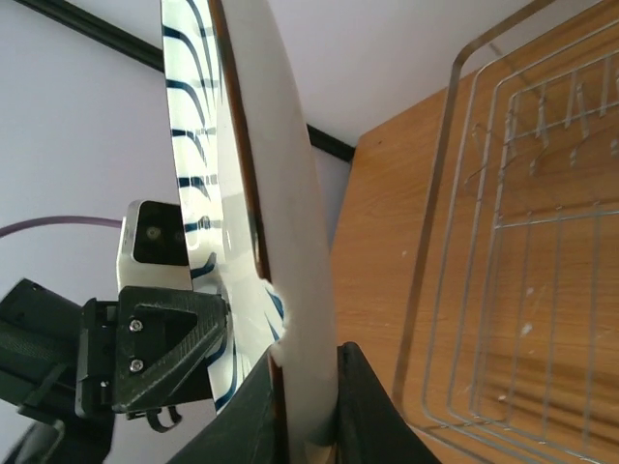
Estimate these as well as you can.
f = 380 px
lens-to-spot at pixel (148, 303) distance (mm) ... 203
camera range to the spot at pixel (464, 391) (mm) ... 403
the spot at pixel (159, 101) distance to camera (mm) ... 718
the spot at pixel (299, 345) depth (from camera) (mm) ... 69
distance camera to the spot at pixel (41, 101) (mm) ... 627
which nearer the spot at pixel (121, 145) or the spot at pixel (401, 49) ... spot at pixel (401, 49)
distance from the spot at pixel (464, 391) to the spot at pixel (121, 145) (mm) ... 662
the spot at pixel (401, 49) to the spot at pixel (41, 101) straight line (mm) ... 595
